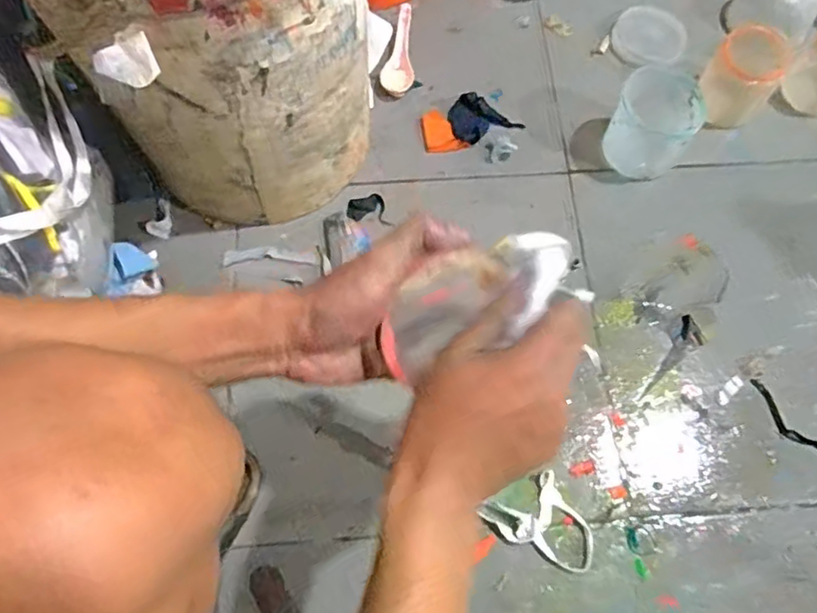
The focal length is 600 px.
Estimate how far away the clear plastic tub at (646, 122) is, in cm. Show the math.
Edge pixels: (674, 68), (631, 180)
Real span ≈ 14.3 cm
Span in pixels = √((674 − 631)² + (180 − 68)²) = 120 px
Depth = focal length × real span / span in pixels = 600 × 14.3 / 120 = 71.5 cm
